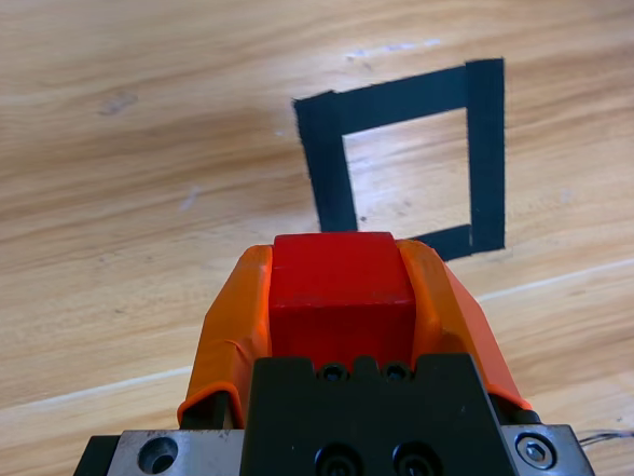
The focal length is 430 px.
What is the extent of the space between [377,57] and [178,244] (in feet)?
0.43

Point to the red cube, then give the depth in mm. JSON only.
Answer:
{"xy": [340, 283], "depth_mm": 117}

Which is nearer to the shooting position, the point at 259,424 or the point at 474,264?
the point at 259,424

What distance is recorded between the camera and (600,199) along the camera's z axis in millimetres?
238

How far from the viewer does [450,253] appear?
9.37 inches

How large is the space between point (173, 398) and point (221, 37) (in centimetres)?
20.0

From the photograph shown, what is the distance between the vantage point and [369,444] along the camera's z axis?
0.06 m

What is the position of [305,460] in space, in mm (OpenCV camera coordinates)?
(-2, 32, 62)

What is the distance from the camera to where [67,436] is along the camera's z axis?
24.9cm

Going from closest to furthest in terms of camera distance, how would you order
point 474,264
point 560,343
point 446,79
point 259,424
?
point 259,424, point 446,79, point 474,264, point 560,343

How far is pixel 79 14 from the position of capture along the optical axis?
16.9cm

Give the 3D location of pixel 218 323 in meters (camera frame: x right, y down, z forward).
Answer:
(-0.024, 0.020, 0.102)

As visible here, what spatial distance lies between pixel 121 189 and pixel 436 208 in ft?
0.52

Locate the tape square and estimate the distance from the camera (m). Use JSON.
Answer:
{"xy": [402, 155], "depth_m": 0.212}

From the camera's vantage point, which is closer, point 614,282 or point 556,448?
point 556,448

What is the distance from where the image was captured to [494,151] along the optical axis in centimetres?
21.8

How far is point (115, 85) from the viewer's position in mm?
182

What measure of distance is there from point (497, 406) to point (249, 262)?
0.239 feet

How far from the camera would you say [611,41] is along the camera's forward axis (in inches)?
8.07
